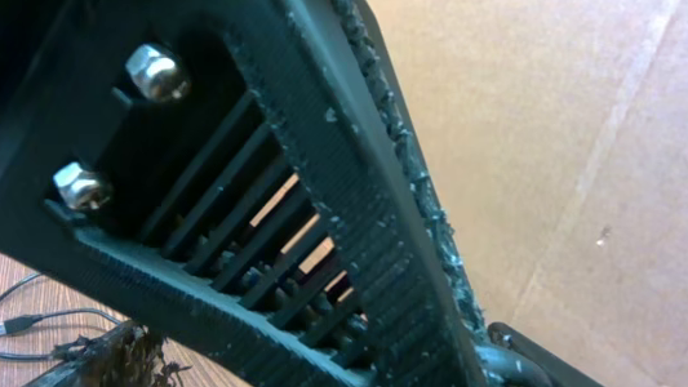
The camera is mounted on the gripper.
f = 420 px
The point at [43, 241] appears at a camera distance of 59 millimeters.
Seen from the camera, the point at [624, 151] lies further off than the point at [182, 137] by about 354 millimeters.
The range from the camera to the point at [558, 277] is 473 millimeters.
